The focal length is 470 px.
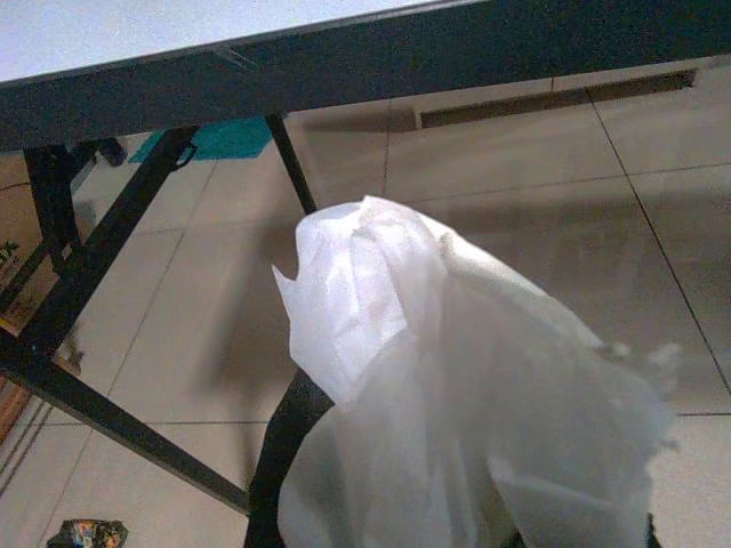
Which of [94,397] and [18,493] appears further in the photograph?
[18,493]

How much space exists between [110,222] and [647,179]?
1015 mm

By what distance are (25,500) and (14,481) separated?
59 mm

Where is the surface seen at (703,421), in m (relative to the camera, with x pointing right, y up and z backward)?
(0.485, -0.217, -0.671)

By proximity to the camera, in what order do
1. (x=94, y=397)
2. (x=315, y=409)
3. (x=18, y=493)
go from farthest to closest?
1. (x=18, y=493)
2. (x=94, y=397)
3. (x=315, y=409)

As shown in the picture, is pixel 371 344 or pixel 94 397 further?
pixel 94 397

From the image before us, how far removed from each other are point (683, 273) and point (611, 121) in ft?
1.522

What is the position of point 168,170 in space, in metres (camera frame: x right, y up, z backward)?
(-0.270, 0.137, -0.619)

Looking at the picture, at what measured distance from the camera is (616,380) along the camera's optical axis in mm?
75

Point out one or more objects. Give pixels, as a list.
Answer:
- tiled floor [549, 227]
- crumpled white tissue [457, 400]

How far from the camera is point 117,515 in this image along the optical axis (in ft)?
2.590

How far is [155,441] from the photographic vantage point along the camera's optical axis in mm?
539

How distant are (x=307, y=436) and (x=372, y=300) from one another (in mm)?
27

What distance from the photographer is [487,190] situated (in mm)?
1089

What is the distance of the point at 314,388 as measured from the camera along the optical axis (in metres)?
0.082

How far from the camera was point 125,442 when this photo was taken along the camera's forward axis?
20.19 inches

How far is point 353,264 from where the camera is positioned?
0.089 meters

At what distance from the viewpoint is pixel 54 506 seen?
831 mm
